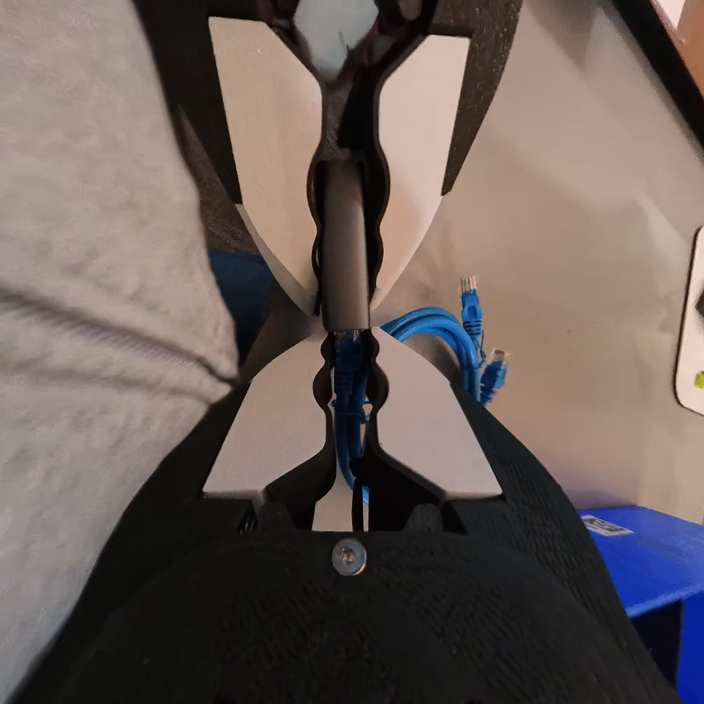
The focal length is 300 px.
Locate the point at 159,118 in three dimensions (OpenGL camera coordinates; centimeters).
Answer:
(-4.8, 5.9, -7.4)

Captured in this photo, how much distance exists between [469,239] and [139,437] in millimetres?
232

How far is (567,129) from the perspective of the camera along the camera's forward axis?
0.27 metres

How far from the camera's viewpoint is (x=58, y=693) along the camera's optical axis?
0.125 feet

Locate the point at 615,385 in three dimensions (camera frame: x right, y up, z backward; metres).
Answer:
(0.264, -0.034, -0.297)

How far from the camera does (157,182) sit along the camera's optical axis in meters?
0.07

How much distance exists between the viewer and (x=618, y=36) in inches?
11.61

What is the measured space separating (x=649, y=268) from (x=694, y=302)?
0.10 meters

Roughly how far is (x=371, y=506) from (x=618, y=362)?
1.024 ft

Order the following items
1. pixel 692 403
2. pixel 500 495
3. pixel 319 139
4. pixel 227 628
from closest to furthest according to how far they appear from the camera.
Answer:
1. pixel 227 628
2. pixel 500 495
3. pixel 319 139
4. pixel 692 403

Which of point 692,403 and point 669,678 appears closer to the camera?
point 669,678

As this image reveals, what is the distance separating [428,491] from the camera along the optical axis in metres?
0.06

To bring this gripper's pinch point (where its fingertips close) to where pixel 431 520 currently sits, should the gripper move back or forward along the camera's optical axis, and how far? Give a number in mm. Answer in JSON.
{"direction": "back", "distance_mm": 86}

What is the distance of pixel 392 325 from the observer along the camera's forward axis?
0.496 feet

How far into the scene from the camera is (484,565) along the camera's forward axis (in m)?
0.05

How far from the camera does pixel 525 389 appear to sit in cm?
24.7

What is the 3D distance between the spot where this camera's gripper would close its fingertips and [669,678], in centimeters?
30.1

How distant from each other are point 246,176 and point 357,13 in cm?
16.2

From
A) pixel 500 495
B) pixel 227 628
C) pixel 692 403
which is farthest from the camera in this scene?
pixel 692 403

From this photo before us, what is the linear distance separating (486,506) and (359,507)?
0.07 m

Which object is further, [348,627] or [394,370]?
[394,370]

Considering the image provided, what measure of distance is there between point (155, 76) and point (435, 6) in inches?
2.89

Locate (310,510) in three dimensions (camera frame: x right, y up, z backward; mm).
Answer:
(-24, -92, -171)

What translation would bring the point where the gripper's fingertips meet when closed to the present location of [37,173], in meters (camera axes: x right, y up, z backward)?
(-0.047, 0.019, 0.100)

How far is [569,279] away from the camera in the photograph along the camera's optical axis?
0.27m

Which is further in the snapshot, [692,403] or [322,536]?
[692,403]

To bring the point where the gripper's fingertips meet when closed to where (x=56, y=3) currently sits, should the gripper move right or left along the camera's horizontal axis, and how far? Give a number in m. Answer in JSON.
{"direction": "left", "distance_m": 0.047}
